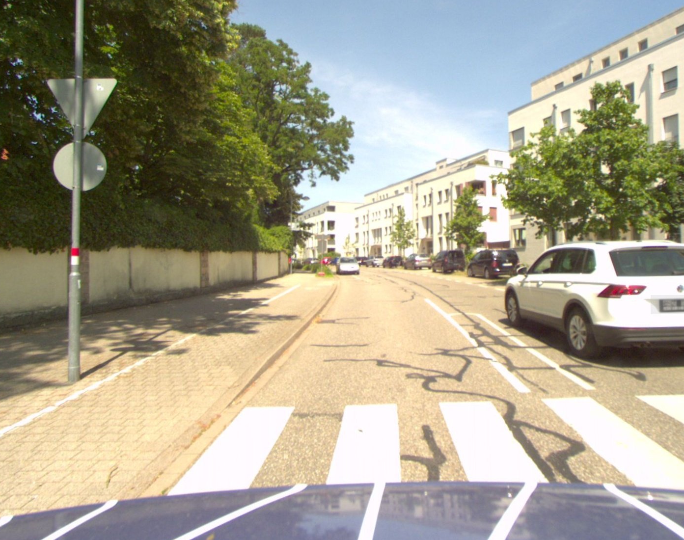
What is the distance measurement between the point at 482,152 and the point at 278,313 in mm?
45756

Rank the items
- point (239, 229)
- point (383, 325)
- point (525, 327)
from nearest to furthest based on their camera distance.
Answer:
point (525, 327) < point (383, 325) < point (239, 229)

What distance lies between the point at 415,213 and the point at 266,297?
2079 inches

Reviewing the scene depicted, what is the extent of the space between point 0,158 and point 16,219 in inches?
43.6

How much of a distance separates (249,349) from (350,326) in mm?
3188

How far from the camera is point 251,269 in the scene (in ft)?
68.9

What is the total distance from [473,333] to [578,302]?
3.15 meters

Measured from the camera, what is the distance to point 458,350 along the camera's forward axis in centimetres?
747

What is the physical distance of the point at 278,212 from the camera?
4477 centimetres

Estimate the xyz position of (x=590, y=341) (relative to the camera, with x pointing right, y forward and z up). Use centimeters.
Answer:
(327, 559, -94)

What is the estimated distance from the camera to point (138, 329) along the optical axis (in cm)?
961

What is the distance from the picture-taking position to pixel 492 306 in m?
12.9

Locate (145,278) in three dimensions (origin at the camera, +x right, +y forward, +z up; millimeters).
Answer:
(-5185, 12520, -216)

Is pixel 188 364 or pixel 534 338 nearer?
pixel 188 364

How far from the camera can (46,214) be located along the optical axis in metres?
8.97

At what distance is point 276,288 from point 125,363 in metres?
12.7

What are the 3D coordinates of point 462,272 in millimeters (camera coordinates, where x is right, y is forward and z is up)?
(8210, 29294, -152)

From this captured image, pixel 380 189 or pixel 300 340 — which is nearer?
pixel 300 340

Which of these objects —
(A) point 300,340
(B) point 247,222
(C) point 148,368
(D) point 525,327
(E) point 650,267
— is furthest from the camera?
(B) point 247,222

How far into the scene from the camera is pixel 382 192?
76.5 meters

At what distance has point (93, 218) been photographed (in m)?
10.2

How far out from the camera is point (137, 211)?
1235 cm

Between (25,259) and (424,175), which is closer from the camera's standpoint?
(25,259)
